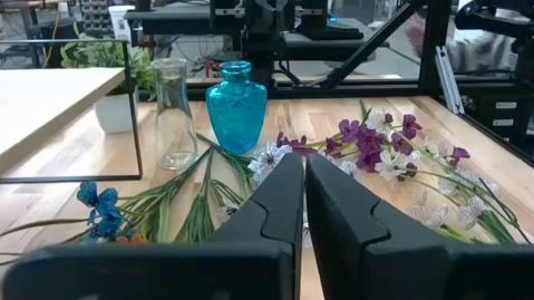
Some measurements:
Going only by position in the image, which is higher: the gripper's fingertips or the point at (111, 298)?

The gripper's fingertips

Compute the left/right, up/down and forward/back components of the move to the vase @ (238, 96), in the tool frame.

Left: 0.058m / down: 0.103m / forward: 0.378m

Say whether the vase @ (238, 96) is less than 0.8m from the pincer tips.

Yep

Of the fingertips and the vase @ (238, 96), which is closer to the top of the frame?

The vase @ (238, 96)

